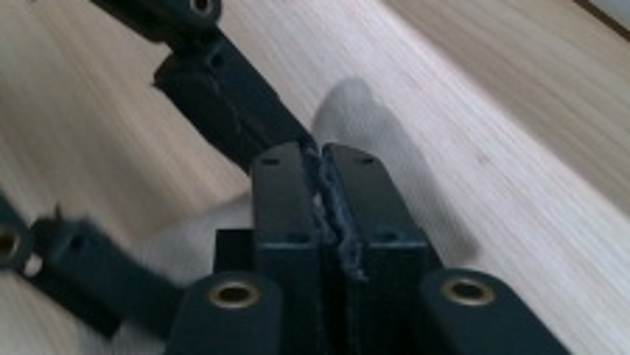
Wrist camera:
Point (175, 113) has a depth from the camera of 0.183 m.
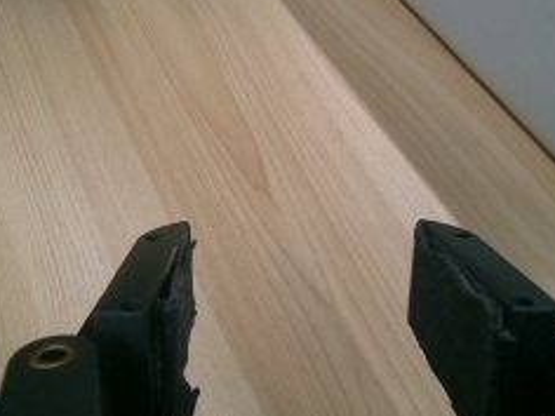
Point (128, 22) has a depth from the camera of 0.250 m.
